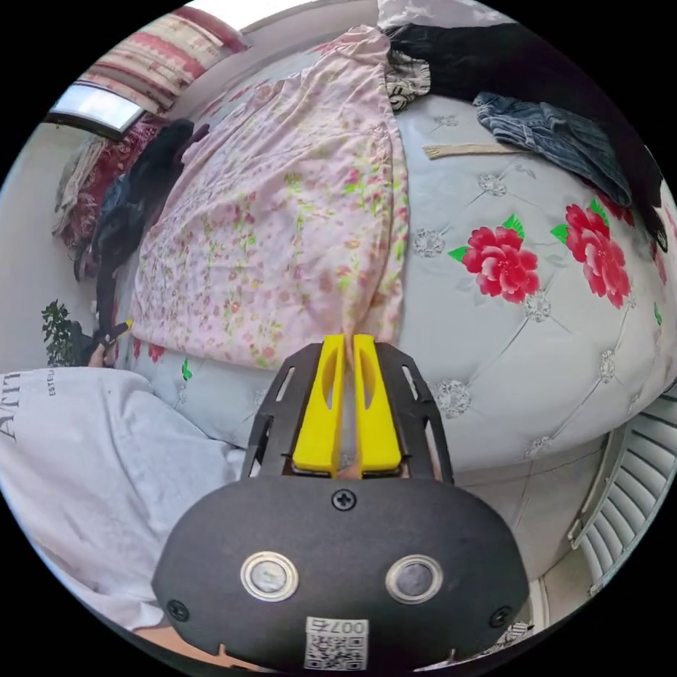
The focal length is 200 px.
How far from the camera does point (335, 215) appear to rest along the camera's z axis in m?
0.200

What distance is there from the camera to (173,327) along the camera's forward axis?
0.283 meters

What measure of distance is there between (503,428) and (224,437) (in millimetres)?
324

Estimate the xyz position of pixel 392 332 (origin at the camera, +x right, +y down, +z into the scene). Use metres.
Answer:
(0.047, -0.005, 0.173)

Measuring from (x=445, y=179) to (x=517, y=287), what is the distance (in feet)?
0.448

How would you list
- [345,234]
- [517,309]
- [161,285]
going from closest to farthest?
[517,309], [345,234], [161,285]

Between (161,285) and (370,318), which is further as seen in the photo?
(161,285)

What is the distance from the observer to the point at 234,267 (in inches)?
9.71

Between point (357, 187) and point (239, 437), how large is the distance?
33.3cm

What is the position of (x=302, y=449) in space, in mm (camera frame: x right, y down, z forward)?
(-12, 37, 62)

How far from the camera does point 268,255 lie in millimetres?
227

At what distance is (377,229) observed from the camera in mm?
177

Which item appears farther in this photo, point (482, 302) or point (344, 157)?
point (344, 157)

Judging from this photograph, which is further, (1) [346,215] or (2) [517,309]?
(1) [346,215]

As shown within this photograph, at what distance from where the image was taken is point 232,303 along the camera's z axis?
0.792 feet

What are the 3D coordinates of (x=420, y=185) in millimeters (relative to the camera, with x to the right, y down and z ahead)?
(88, -165, 176)

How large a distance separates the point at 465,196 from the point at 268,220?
23.5 cm

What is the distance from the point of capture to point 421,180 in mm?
175

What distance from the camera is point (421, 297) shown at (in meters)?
0.170

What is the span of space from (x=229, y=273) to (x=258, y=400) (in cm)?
17.2

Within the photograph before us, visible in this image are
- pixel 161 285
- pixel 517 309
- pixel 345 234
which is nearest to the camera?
pixel 517 309

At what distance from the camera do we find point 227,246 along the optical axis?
0.850ft
